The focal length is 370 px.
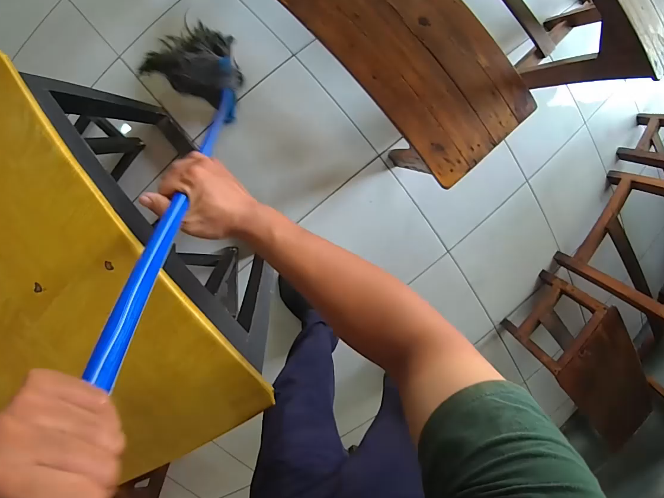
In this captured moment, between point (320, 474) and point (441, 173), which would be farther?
point (441, 173)

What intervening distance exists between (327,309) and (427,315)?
3.95 inches

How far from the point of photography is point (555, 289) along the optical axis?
3.867 feet

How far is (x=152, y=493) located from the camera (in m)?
1.040

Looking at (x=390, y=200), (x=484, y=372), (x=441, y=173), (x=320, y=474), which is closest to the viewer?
(x=484, y=372)

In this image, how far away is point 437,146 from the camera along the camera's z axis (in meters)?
0.699

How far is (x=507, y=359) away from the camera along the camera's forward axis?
1.375 meters

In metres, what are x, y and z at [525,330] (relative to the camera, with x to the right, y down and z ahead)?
(0.732, 0.301, 1.204)

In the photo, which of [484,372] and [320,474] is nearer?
[484,372]

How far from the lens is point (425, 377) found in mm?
288

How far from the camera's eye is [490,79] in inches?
26.32

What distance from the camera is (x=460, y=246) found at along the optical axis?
1.237m

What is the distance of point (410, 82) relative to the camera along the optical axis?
65.4cm

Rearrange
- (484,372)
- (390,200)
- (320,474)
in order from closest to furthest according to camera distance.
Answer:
(484,372)
(320,474)
(390,200)

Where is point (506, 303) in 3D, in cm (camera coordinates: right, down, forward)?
(70.6, 21.6, 134.0)

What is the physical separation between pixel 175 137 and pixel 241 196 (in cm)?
73.9

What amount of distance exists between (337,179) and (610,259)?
1.100m

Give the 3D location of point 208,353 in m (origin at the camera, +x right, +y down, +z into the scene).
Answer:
(-0.142, 0.122, 0.394)

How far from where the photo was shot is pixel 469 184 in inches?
45.74

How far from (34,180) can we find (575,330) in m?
1.964

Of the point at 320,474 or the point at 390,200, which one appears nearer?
the point at 320,474

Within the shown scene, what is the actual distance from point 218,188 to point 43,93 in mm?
324

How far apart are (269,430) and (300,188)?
2.284 feet
